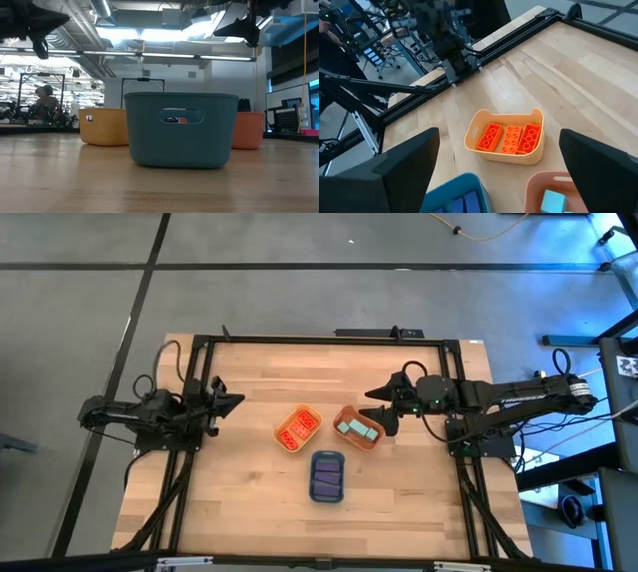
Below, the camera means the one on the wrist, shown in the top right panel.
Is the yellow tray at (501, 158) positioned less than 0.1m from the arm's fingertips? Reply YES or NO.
NO.

